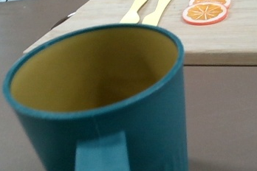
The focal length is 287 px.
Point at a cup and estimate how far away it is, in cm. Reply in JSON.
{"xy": [98, 123], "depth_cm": 9.9}
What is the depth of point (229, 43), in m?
0.30
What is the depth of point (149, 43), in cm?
15.6
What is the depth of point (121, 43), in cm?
16.4
